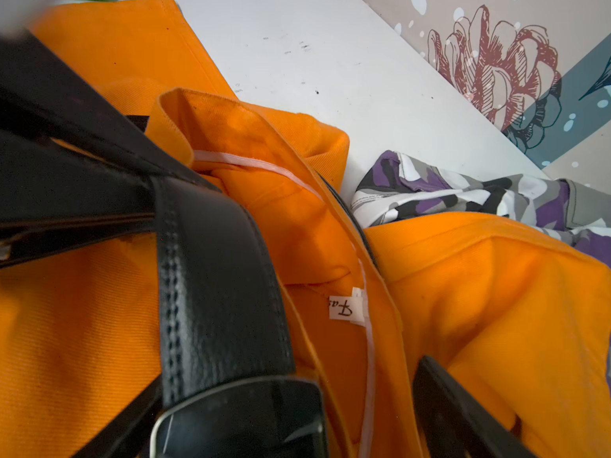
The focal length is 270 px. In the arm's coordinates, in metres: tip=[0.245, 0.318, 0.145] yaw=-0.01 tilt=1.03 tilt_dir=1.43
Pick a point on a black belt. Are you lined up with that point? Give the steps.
Black belt: at (215, 279)
Spot straight below the gripper: (267, 381)
Error right in the picture ~ -0.032 m
Error up in the picture ~ 0.017 m
Picture right, in the arm's axes = (cos(yaw), sin(yaw)) = (cos(-0.01), sin(-0.01)) = (1.000, -0.010)
Picture up, in the arm's axes = (-sin(yaw), cos(yaw)) = (0.010, 1.000)
Move = error right * picture right + error up * picture up = -0.032 * (1.000, -0.010) + 0.017 * (0.010, 1.000) = (-0.032, 0.017) m
New position = tip + move = (0.245, 0.318) + (-0.032, 0.017) = (0.213, 0.335) m
Distance to move = sqrt((-0.032)**2 + 0.017**2) = 0.036 m
Lined up (within 0.02 m)? 0.036 >= 0.02, so no
